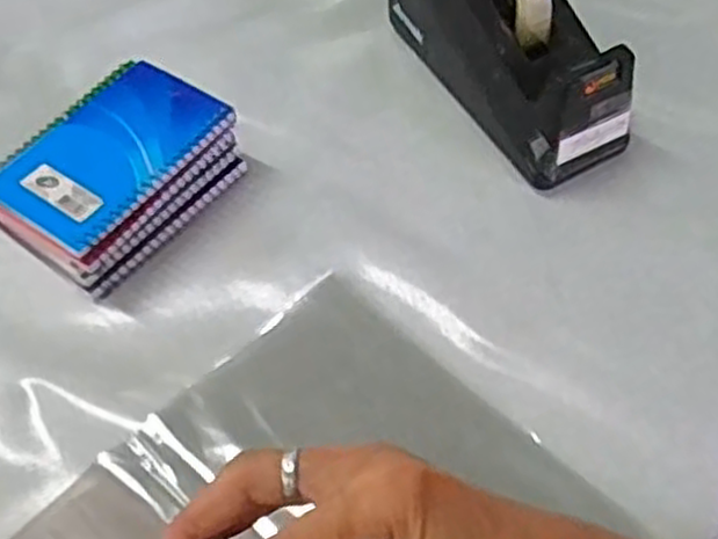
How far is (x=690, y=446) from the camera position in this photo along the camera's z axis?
450mm

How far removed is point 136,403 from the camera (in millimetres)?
477

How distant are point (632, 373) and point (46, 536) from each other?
1.056 feet

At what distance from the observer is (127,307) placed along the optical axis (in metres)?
0.514

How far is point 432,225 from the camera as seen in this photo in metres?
0.538

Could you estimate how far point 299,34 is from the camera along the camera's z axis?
2.112 feet

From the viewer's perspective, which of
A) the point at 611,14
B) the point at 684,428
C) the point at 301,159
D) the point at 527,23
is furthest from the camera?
the point at 611,14

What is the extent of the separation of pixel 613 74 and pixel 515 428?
0.715ft

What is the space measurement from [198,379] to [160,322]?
4.7 cm

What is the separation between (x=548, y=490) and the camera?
44.3 cm

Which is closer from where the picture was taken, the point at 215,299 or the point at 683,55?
the point at 215,299

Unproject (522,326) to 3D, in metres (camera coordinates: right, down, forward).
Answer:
(0.098, 0.034, 0.495)

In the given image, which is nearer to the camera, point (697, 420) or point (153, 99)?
point (697, 420)

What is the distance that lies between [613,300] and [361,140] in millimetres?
203

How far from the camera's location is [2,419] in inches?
18.51

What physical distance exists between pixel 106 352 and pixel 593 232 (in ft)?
1.009

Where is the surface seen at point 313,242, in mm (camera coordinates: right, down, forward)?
(-28, -17, 529)

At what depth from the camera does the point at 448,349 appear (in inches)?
18.90

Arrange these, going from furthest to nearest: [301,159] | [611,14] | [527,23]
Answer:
[611,14], [301,159], [527,23]

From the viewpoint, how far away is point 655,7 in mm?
623

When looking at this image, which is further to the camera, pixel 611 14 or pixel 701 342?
pixel 611 14

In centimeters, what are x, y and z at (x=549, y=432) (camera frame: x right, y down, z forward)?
(10.3, 8.8, 45.1)

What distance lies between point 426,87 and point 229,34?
165 millimetres
